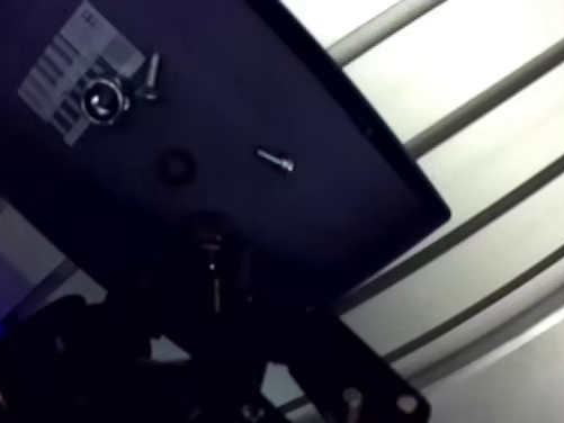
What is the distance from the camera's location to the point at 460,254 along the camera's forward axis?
0.197 metres

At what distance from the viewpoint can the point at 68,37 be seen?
14.4 cm

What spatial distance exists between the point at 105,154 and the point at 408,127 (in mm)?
124

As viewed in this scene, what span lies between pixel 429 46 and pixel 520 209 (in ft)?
0.300

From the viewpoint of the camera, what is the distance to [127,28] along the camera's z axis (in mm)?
144

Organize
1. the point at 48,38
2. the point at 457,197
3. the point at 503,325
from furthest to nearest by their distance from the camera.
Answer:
the point at 503,325
the point at 457,197
the point at 48,38

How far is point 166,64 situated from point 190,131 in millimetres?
28

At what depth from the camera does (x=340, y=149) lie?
0.546 feet

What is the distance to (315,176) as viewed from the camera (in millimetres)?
171

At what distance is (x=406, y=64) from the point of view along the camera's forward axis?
158 mm

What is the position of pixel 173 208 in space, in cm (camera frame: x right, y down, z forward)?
(-4.5, -0.1, 17.8)

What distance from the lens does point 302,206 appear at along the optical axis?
0.177m

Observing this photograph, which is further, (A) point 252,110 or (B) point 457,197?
(B) point 457,197

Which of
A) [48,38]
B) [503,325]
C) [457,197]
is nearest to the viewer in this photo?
[48,38]

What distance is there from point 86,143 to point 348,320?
15.1 cm

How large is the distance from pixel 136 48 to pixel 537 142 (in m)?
0.174

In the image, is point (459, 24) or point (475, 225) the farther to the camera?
point (475, 225)

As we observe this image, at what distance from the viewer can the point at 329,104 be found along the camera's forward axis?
158 millimetres

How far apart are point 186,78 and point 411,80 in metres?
0.087

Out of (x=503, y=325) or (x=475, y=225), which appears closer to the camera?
(x=475, y=225)

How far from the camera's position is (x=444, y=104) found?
0.163m

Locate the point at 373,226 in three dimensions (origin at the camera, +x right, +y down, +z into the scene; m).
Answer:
(0.038, 0.006, 0.180)

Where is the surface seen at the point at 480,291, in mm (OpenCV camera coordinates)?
(104, 42, 206)
